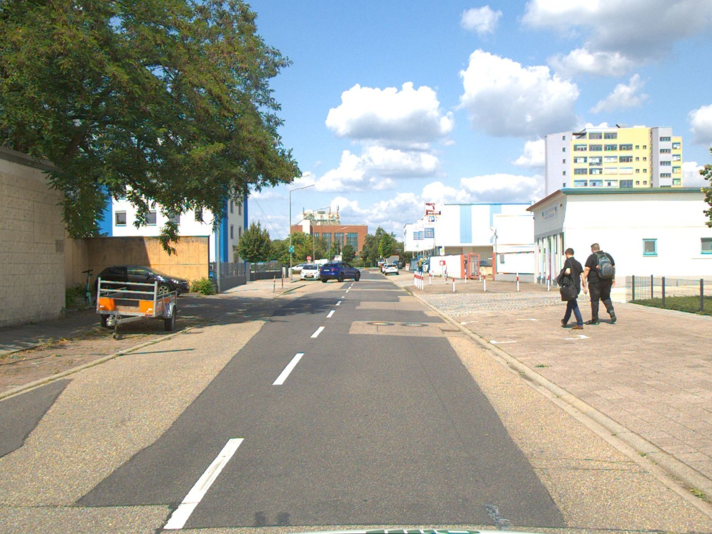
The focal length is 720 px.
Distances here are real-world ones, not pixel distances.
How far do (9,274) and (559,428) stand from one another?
47.2 ft

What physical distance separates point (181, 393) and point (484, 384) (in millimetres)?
3868

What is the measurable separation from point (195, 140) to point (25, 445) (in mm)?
13537

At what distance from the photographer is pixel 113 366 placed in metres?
12.3

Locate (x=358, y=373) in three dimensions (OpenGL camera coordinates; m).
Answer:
(0.04, -1.44, -10.23)

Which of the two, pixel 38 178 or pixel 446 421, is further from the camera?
pixel 38 178

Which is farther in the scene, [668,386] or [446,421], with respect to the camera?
[668,386]

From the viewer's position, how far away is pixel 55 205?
19575mm

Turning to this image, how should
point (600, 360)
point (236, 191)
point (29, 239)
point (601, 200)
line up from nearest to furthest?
point (600, 360)
point (29, 239)
point (236, 191)
point (601, 200)

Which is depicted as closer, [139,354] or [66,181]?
[139,354]

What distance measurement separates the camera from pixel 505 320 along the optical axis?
19467 mm

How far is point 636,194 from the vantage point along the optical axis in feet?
108

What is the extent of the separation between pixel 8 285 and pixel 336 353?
895cm

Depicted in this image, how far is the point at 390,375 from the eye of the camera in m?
9.98

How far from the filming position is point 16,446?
6519 millimetres

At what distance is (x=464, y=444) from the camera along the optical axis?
20.1 ft

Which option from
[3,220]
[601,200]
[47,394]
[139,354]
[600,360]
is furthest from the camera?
[601,200]

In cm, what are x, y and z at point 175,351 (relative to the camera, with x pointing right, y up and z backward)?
(-355, -158, -1426)

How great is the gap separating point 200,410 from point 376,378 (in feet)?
8.87

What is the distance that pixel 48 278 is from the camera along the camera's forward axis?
1912 centimetres

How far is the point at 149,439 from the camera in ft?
21.5

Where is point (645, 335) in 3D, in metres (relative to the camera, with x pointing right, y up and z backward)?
(5.84, -1.33, -14.31)

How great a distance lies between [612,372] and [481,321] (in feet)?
32.2
